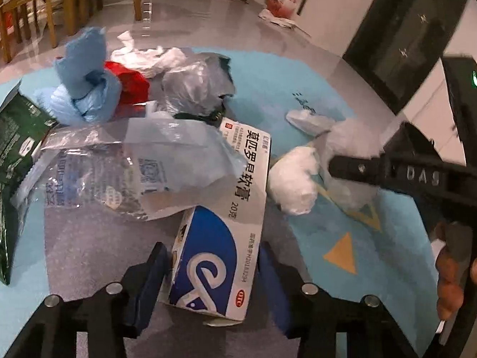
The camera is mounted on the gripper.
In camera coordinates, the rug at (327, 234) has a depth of 0.156 meters.
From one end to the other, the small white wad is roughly 0.046 meters.
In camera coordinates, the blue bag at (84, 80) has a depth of 0.101 meters.
